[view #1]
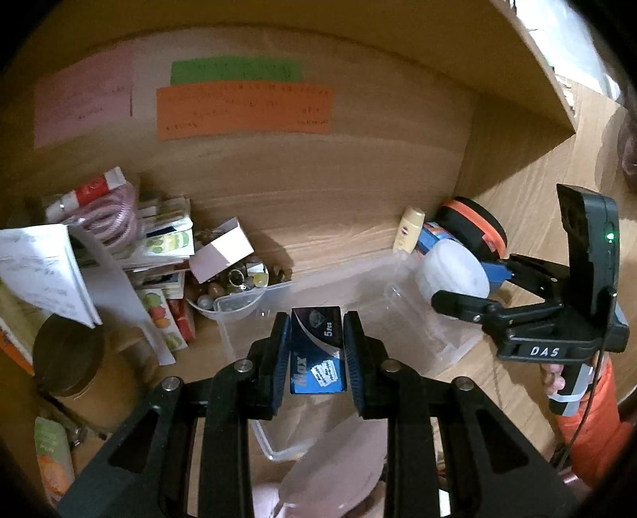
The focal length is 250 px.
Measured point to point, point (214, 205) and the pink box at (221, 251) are 75 mm apart.
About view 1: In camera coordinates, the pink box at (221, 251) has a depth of 253 mm.
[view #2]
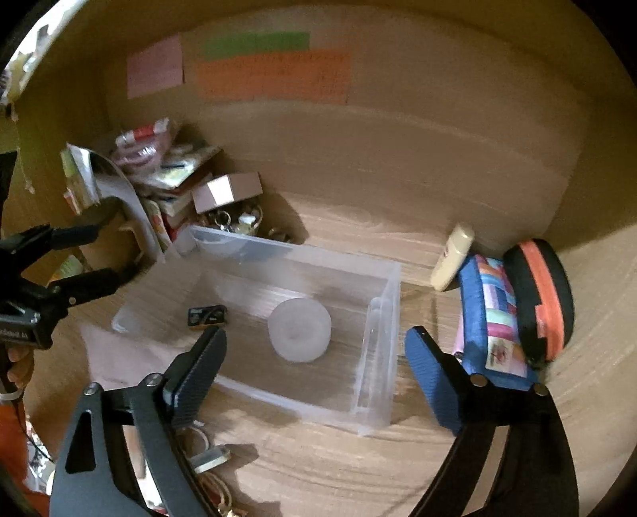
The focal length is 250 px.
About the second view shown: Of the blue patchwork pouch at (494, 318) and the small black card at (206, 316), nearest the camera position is the blue patchwork pouch.
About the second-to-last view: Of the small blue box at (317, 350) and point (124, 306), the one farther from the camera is point (124, 306).
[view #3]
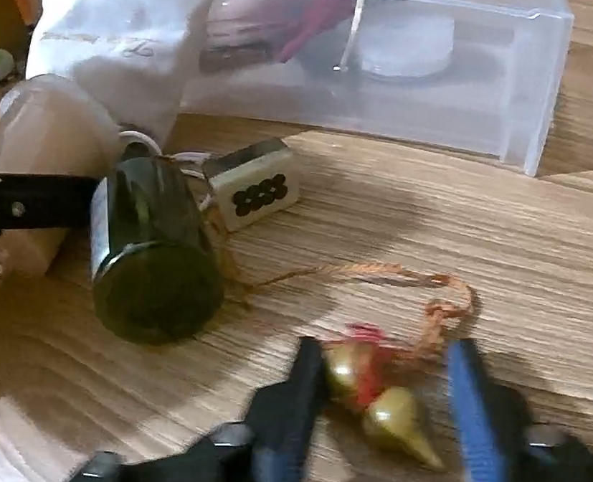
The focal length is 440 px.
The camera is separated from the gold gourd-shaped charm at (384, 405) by 102 mm.
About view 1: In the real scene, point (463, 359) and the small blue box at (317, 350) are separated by 295 mm, point to point.
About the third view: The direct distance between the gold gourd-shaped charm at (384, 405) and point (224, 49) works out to 180 mm.
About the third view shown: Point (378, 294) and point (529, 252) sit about 60 mm from each other.
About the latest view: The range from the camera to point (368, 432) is 105 mm.
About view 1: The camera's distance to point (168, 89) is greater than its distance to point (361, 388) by 109 mm.
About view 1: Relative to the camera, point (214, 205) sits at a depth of 288 mm.
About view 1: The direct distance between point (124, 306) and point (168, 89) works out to 228 mm.
